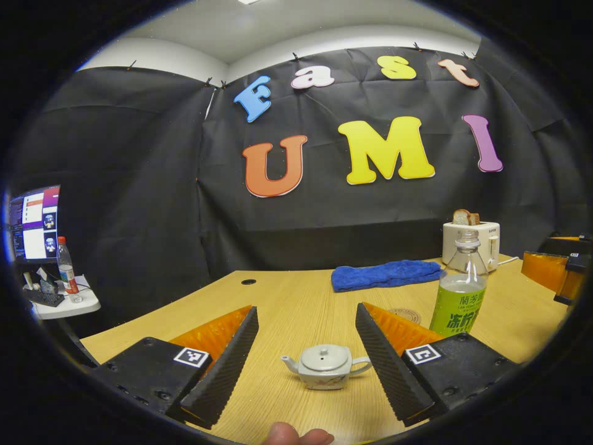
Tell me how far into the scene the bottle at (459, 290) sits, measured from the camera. It's roughly 5 in from the lens.
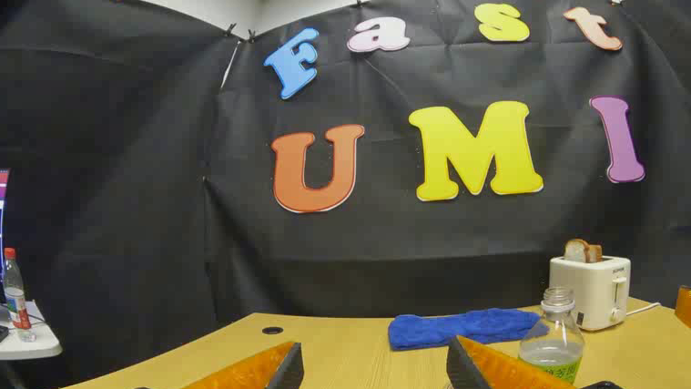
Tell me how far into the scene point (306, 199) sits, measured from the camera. It's roughly 34 in from the lens.
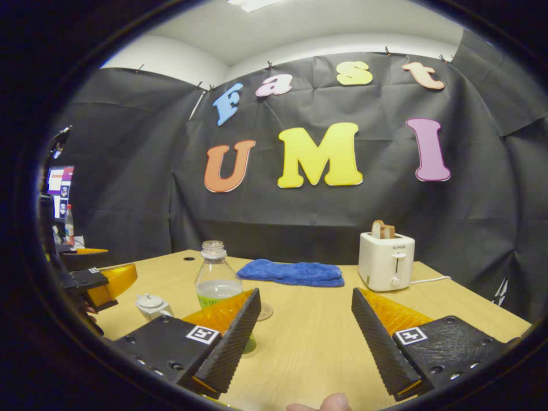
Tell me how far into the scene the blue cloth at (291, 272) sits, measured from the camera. It's roughly 23 in from the lens.
